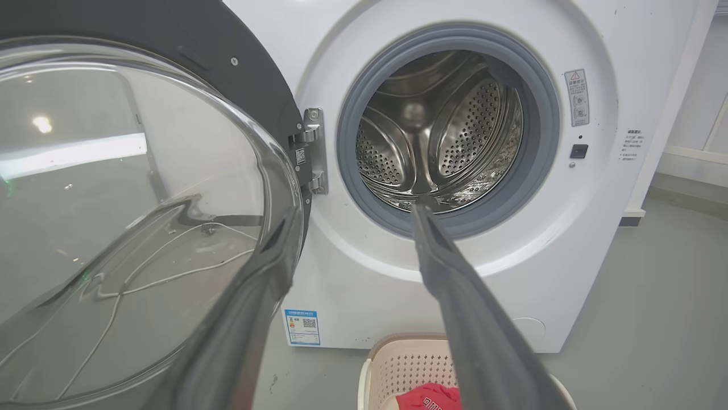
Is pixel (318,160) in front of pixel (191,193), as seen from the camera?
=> no
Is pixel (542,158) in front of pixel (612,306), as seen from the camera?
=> yes
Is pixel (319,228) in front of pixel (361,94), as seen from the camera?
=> no
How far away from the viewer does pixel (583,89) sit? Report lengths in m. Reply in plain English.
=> Pixel (583,89) appears at a camera distance of 0.390 meters.
